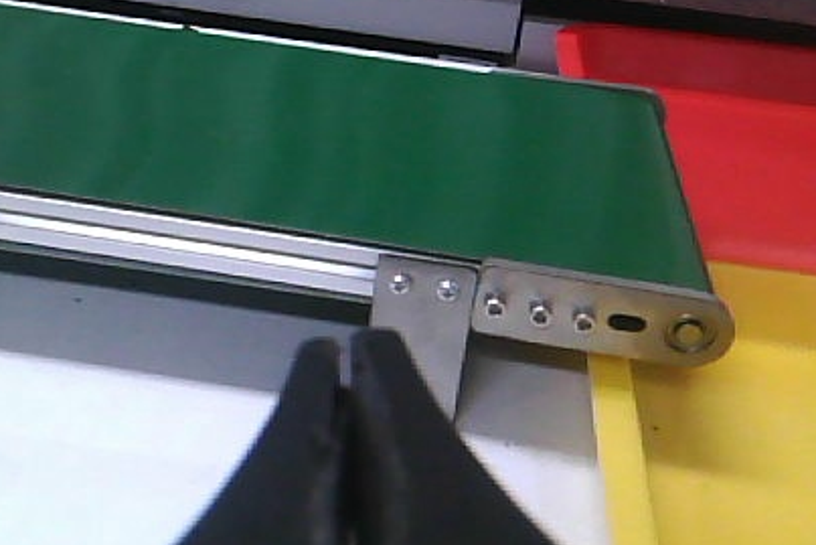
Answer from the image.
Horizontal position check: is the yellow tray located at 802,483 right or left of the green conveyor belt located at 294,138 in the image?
right
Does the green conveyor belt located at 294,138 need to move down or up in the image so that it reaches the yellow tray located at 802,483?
down
